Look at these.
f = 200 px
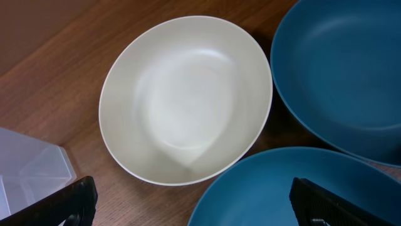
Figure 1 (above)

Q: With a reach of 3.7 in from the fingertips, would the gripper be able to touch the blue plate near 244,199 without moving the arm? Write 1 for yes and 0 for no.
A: 0
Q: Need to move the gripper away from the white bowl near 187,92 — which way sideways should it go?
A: right
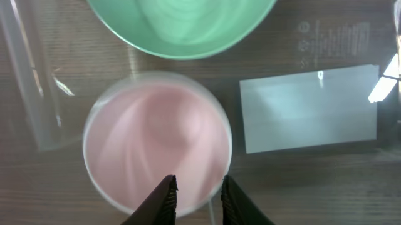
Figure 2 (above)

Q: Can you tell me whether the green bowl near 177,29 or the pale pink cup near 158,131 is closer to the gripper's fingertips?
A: pale pink cup
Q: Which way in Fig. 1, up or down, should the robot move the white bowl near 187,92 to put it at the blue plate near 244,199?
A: down
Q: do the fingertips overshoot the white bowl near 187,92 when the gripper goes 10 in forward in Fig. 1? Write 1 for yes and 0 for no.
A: 1
